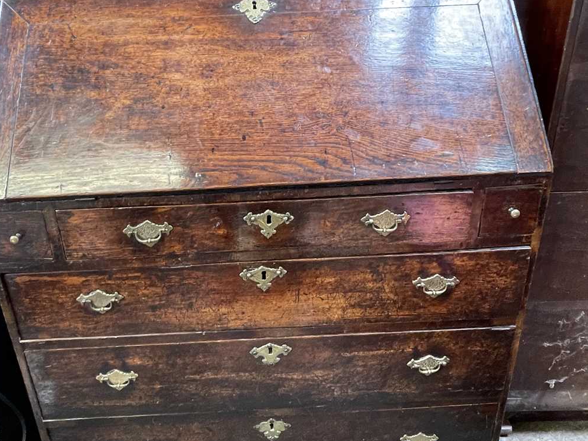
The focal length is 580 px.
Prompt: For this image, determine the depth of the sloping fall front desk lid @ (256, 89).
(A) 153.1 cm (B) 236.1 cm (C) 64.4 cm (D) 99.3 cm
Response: (D)

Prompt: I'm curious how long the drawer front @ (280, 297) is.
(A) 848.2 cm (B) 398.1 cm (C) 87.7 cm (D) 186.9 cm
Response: (C)

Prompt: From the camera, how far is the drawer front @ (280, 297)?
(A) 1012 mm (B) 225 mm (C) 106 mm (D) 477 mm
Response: (A)

